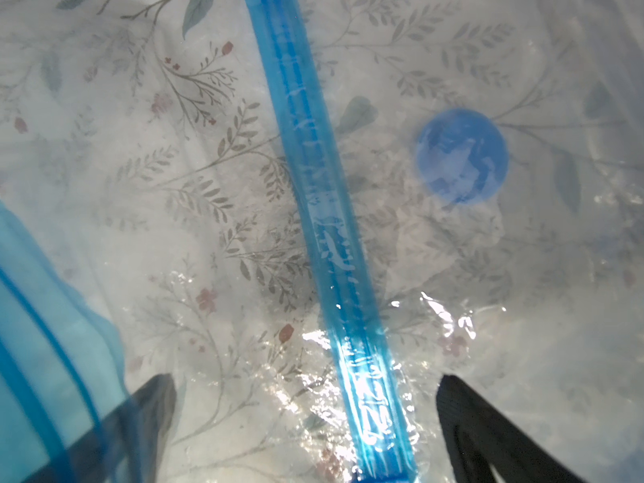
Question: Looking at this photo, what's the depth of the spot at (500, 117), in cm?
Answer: 17.2 centimeters

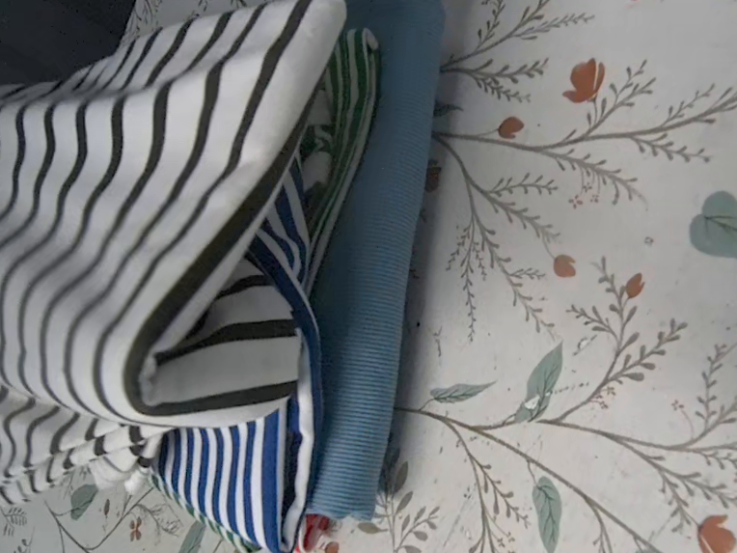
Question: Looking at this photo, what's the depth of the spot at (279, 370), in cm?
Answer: 21.4 centimeters

